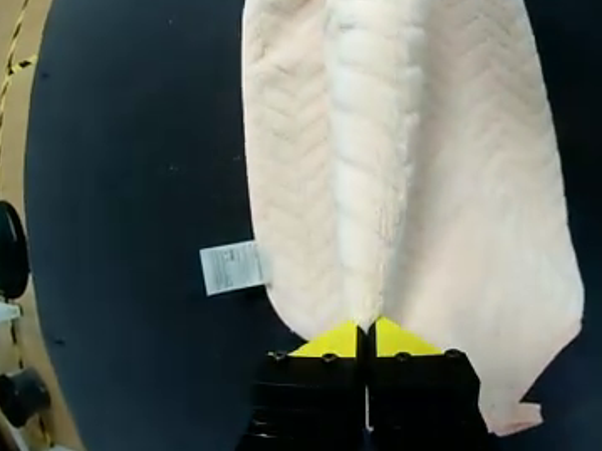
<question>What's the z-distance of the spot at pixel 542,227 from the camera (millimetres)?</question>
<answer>Approximately 178 millimetres.</answer>
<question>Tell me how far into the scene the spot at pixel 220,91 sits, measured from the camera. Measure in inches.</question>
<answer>It's roughly 9.5 inches from the lens.</answer>
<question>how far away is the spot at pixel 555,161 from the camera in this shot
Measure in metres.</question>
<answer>Estimated at 0.183 metres.</answer>
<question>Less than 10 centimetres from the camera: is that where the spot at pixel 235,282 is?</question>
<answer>no</answer>
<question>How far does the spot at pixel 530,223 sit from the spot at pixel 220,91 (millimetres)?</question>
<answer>It comes to 226 millimetres.</answer>
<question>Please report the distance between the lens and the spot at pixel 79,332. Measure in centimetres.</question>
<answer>28.1 centimetres.</answer>
